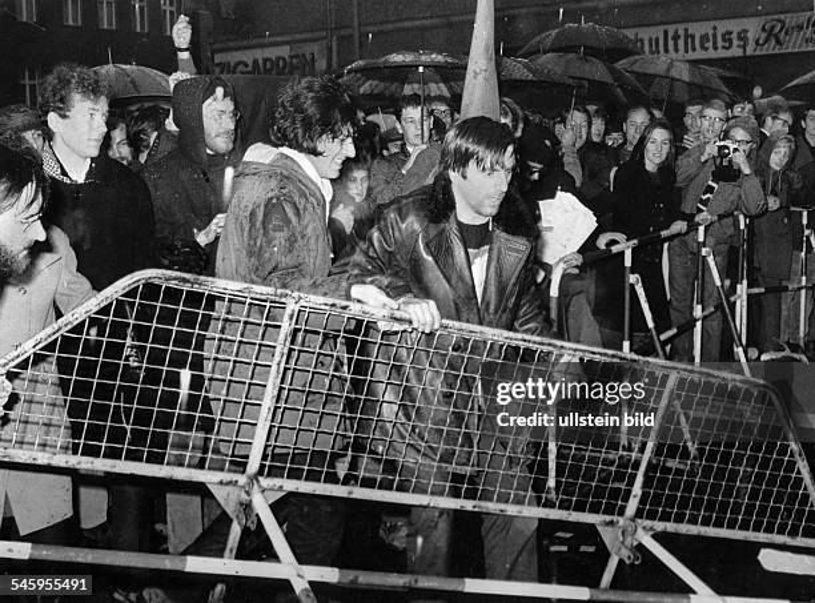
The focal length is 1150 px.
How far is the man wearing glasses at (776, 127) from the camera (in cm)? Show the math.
Opposite edges: (787, 105), (762, 145)
True size: about 37.1 cm
Size in the image = sqrt((787 - 762)^2 + (145 - 105)^2) = 47 px
Depth = focal length * true size / size in the image = 1150 * 37.1 / 47 = 907.8 cm
